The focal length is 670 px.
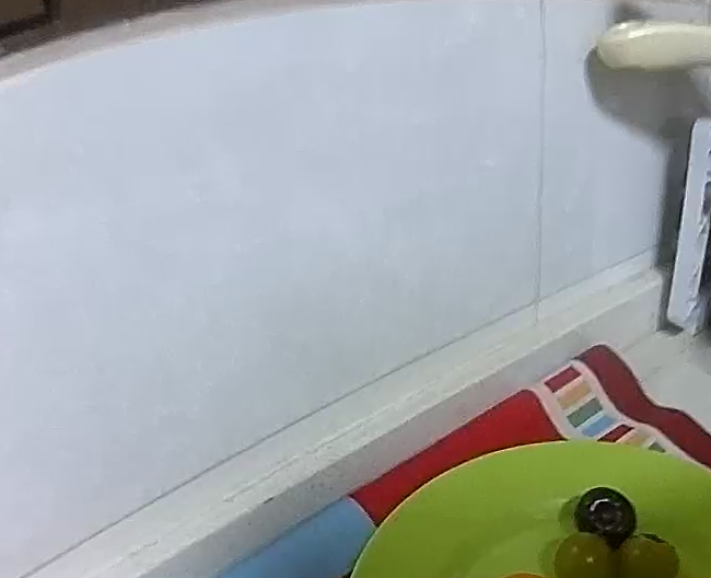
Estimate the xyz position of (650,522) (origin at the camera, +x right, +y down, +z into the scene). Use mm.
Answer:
(146, 112, 295)

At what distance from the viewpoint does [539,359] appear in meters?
0.390

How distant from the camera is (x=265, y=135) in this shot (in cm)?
26.2

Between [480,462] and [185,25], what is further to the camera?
[480,462]

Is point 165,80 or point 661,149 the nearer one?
point 165,80

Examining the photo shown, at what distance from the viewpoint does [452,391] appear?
355 mm

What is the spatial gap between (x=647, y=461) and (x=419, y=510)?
125 millimetres

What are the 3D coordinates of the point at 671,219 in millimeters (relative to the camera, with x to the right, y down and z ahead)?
(232, -61, 466)

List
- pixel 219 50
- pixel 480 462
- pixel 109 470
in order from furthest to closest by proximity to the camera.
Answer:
pixel 480 462, pixel 109 470, pixel 219 50

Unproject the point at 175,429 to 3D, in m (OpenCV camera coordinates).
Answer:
(-0.078, 0.057, 0.276)

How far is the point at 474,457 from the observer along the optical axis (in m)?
0.344

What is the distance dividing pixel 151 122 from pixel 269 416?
145 mm

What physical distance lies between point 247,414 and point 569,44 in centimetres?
25.6

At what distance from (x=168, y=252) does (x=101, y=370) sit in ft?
0.170

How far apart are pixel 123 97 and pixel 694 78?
0.383m

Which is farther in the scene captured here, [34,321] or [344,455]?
[344,455]

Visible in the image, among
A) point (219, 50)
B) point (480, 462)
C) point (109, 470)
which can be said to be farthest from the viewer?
point (480, 462)

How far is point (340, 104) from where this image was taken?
277 millimetres

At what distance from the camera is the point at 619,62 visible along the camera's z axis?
13.11 inches

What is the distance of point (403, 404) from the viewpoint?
343mm

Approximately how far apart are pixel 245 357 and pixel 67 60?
14.6 cm

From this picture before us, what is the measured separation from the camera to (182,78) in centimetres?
23.4

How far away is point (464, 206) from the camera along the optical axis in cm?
33.9
